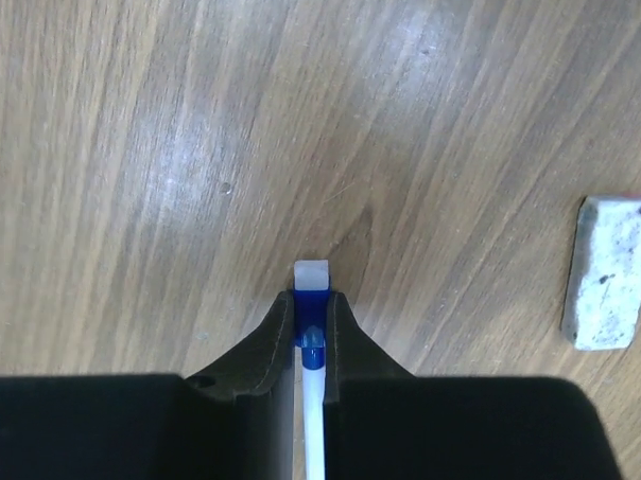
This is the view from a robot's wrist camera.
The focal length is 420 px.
- depth at point (7,213): 0.146 m
- camera depth of point (460,157): 0.136 m
- point (138,139) depth estimate: 0.137 m
- straight-line distance point (325,124) to point (85,308): 0.113 m
